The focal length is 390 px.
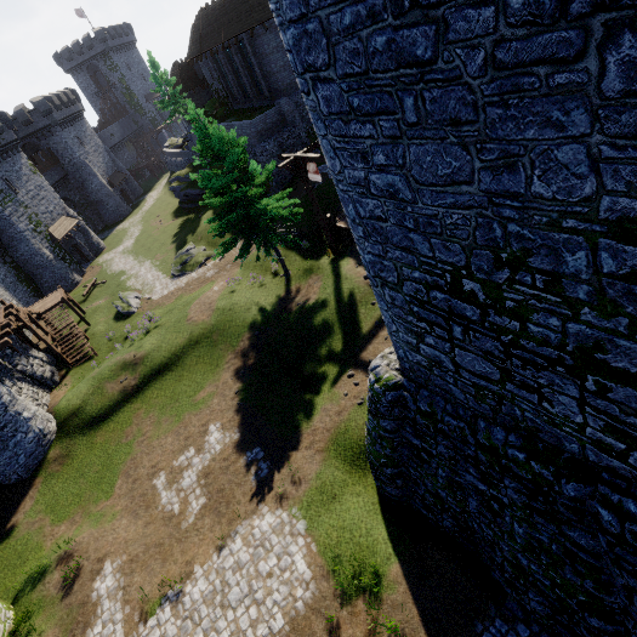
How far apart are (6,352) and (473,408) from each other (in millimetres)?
28315

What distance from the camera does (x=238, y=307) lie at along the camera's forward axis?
79.8ft

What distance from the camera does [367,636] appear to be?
404 inches

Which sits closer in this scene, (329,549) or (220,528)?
(329,549)

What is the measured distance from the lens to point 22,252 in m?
37.5

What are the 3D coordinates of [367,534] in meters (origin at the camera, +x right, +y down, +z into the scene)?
(1.45, 6.48, 12.12)

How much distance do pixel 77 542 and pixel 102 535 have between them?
104 cm

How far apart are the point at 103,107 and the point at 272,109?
192 ft

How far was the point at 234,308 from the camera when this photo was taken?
24364 mm

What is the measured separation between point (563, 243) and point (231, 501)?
1473 centimetres

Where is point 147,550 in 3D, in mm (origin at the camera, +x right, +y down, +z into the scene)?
(-6354, 8550, 14722)

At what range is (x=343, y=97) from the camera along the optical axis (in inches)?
193

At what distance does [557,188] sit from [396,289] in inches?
142

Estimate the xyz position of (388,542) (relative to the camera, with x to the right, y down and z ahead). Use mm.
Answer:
(2024, 6460, 11650)

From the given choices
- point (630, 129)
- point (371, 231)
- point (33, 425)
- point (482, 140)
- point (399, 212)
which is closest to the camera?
point (630, 129)

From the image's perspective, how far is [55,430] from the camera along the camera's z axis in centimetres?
2158

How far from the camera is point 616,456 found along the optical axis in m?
5.50

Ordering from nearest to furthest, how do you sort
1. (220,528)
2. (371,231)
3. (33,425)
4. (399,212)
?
(399,212)
(371,231)
(220,528)
(33,425)

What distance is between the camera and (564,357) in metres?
5.00

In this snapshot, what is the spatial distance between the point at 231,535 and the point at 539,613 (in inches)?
368

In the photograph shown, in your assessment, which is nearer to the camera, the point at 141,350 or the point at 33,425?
the point at 33,425

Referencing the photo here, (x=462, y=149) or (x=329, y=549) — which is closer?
(x=462, y=149)

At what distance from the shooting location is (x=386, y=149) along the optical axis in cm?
495
